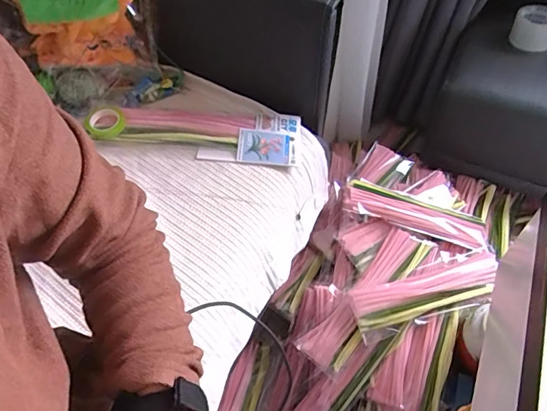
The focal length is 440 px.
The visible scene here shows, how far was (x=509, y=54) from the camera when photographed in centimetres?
106.3

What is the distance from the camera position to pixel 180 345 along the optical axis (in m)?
0.339

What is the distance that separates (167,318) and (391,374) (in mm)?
548

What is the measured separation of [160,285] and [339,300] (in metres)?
0.499

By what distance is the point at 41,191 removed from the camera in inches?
10.96

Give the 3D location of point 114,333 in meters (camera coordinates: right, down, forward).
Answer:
(-0.119, 0.096, 0.336)

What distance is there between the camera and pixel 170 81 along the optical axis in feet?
2.700

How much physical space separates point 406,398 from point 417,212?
14.07 inches

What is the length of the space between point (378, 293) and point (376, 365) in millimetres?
125

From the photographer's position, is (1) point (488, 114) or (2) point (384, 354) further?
(1) point (488, 114)

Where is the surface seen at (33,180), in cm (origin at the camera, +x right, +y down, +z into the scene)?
(-14.2, -1.5, 26.9)

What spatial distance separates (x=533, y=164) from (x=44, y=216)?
3.417 ft

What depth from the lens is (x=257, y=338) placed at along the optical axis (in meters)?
0.932

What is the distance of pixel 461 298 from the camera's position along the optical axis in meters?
0.782

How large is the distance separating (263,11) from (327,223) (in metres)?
0.438

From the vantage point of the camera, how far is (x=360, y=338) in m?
0.756

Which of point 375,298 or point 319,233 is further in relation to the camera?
point 319,233

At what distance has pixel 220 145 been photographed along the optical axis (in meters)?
0.746

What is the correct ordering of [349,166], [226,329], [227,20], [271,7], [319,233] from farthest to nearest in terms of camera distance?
[349,166], [319,233], [227,20], [271,7], [226,329]

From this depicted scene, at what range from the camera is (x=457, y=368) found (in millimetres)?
778

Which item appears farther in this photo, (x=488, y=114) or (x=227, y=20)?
(x=488, y=114)

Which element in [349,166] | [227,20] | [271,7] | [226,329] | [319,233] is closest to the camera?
[226,329]

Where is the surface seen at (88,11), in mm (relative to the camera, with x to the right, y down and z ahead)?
(-279, -295, 685)
